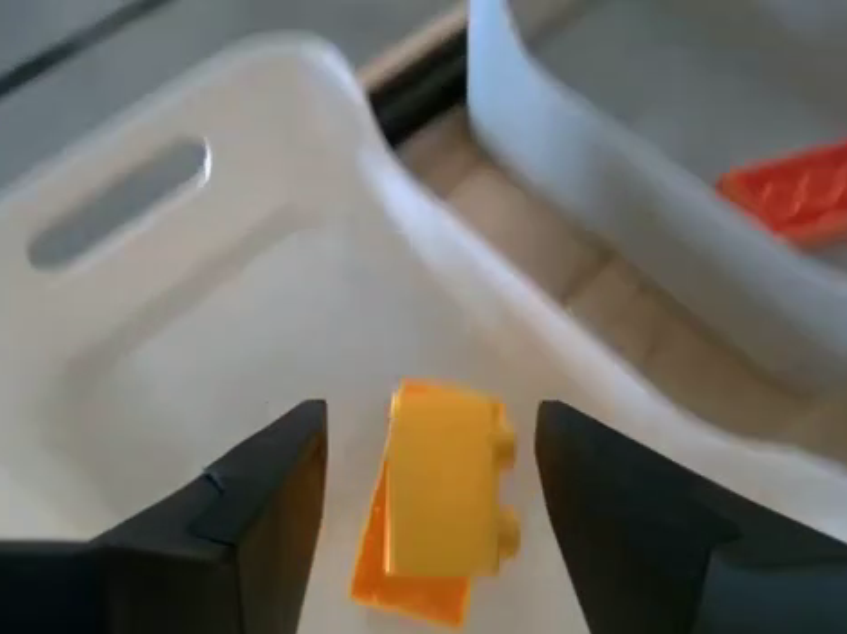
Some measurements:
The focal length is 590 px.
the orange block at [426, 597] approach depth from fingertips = 1 inch
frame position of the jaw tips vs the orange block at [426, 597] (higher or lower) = higher
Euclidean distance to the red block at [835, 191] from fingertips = 8 inches
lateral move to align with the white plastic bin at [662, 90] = right by 4 inches
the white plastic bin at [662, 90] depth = 10 inches
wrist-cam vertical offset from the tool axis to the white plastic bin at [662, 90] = up by 3 inches
